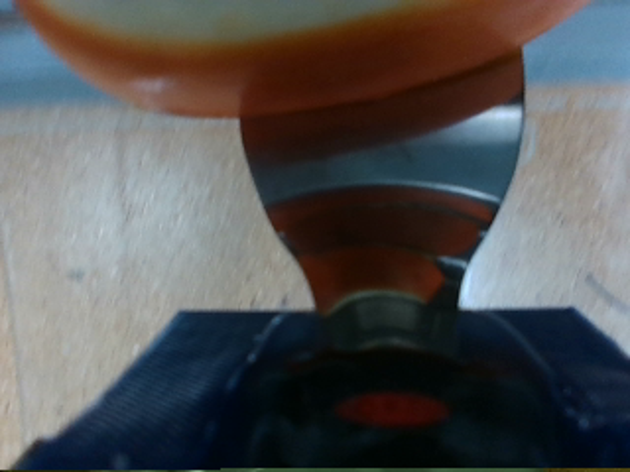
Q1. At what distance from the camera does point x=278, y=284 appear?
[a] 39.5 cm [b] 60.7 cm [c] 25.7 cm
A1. c

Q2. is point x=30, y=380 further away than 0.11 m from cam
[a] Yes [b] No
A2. a

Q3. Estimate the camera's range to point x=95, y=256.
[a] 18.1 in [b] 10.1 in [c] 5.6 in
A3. b

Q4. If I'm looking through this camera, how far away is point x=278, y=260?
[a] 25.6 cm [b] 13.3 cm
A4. a

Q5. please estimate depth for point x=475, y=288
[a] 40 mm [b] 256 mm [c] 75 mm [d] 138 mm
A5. b

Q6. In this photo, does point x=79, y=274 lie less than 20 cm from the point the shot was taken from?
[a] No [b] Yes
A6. a

